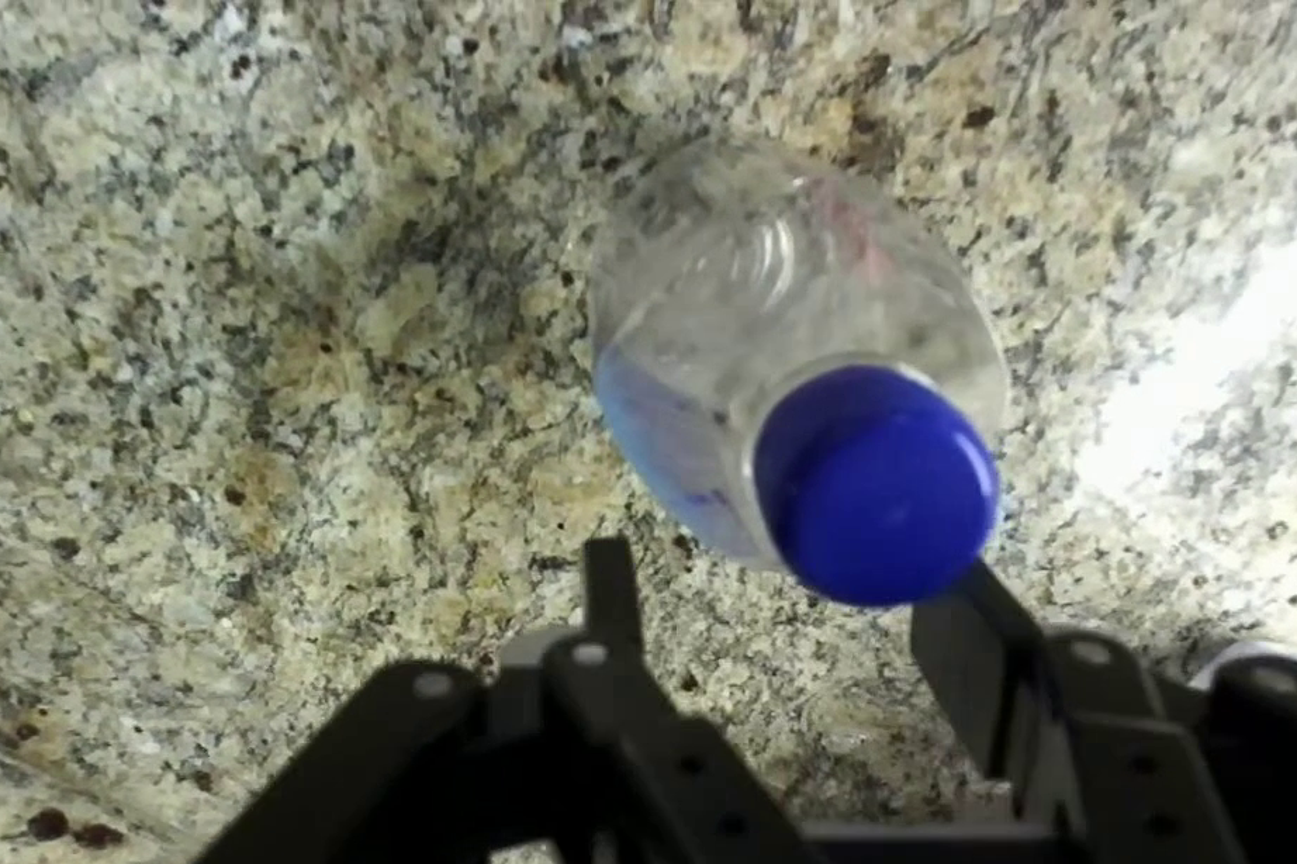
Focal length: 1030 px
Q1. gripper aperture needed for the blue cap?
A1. Looks like 2.9 centimeters.

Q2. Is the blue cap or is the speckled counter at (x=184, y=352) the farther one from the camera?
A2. My answer is the speckled counter.

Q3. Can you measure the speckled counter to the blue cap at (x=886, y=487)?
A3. I'd say 23.9 centimeters.

